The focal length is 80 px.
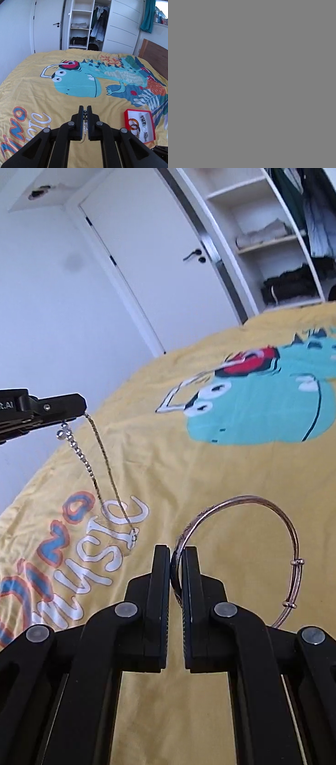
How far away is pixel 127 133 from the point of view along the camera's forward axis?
0.190 ft

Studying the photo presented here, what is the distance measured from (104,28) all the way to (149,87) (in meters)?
1.243

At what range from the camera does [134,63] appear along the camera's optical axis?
35.07 inches

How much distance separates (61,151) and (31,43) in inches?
96.35

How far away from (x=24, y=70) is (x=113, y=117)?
82.0 centimetres

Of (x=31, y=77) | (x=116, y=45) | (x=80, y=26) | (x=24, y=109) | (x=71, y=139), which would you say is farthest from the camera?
(x=116, y=45)

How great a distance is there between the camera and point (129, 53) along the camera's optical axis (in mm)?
1446

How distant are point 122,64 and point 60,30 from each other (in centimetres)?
151.5

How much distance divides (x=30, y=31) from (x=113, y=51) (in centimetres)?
214.3

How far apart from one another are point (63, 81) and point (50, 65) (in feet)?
0.955

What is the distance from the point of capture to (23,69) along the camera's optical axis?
0.618 meters

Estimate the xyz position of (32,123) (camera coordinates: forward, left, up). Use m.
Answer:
(0.283, 0.242, -0.181)

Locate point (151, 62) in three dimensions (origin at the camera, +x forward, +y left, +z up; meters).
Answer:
(0.937, -1.134, 0.381)

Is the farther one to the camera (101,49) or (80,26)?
(101,49)

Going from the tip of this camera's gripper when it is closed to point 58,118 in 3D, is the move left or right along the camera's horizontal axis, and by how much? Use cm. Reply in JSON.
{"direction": "left", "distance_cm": 12.6}

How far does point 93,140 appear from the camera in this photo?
65 mm

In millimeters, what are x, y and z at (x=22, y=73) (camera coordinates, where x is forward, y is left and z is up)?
(561, 556, 97)

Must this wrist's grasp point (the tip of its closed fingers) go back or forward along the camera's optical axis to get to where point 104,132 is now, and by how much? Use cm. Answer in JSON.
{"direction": "back", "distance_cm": 6.7}

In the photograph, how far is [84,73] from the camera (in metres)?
0.632

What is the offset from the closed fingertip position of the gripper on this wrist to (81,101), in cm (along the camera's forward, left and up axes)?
(29.8, 1.7, -5.4)

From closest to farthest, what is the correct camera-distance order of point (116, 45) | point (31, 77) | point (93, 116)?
point (93, 116)
point (31, 77)
point (116, 45)

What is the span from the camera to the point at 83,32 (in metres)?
1.471

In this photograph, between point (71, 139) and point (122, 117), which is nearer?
point (71, 139)

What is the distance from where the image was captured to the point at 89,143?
0.867 ft

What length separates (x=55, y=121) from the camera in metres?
0.324

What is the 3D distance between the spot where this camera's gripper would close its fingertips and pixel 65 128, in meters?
0.064

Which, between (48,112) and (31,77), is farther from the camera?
(31,77)
